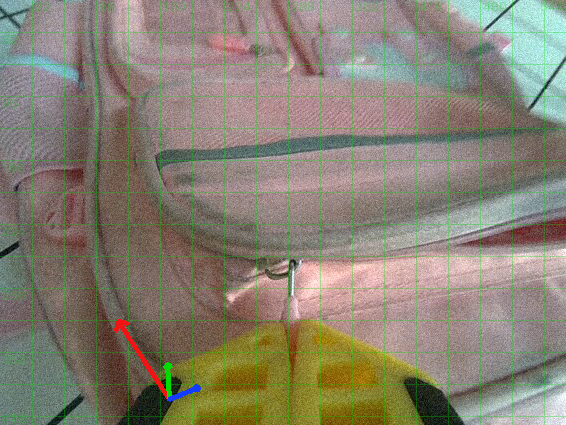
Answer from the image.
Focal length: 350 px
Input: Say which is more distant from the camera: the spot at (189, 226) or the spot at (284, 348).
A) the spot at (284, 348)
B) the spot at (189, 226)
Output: B
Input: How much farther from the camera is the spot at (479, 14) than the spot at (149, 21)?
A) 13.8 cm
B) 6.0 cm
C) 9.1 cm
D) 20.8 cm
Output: D
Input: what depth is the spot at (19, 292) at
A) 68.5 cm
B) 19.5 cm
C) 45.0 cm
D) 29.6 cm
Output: B
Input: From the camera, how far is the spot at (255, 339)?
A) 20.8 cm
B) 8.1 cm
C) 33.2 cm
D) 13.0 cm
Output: B
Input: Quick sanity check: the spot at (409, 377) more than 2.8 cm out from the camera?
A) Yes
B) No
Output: A
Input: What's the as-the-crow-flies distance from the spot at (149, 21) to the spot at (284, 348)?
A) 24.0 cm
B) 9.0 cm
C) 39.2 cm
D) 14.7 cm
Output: A
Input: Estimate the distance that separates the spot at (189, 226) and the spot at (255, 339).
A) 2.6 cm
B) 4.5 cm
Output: B
